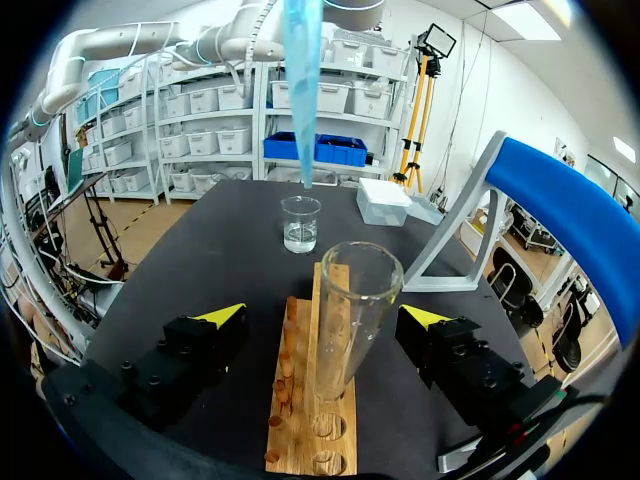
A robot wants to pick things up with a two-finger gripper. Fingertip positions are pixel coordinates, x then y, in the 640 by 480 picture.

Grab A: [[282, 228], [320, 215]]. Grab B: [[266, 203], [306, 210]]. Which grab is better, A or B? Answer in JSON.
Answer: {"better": "A", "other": "finger_hits_object"}

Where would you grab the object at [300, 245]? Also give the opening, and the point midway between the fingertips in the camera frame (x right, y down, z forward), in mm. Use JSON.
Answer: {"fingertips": [[275, 219], [325, 221]], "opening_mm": 86, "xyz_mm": [-42, -24, 361]}

